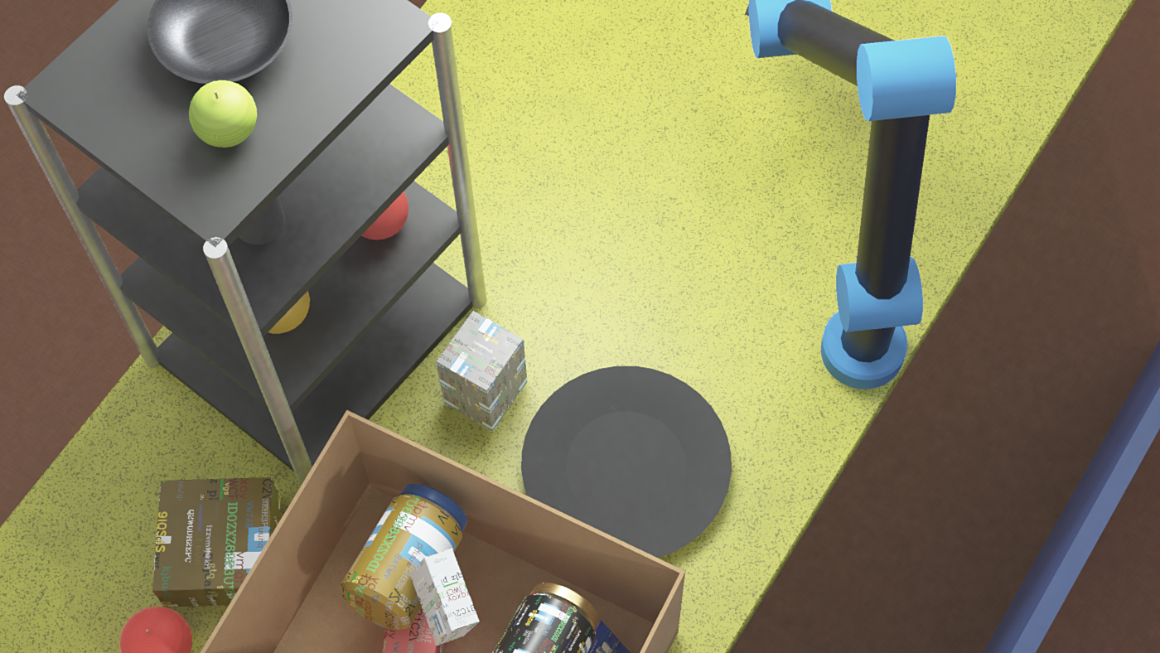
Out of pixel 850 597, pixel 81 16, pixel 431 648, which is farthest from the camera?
pixel 81 16

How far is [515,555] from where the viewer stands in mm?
2184

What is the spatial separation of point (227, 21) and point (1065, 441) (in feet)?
6.295

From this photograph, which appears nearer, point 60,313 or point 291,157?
point 291,157

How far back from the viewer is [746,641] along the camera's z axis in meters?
3.103

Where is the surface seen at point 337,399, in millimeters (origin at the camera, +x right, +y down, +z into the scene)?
(-287, 86, 2261)

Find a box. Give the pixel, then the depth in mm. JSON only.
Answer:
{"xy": [444, 597], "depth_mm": 1927}

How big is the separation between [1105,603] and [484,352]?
1426 mm

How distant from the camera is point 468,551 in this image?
2192 millimetres

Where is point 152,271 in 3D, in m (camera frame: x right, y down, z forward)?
(-0.475, -0.061, 2.120)

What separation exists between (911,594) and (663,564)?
4.199 feet

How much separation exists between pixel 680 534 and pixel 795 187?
0.488 m

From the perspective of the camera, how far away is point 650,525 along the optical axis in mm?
2198

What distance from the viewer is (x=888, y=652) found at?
10.145 feet

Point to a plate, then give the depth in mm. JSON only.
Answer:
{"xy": [630, 457], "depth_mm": 2238}

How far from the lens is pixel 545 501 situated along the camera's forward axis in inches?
86.74

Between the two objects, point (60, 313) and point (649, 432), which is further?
point (60, 313)

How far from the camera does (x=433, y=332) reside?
7.535 feet

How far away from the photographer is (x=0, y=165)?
3505mm
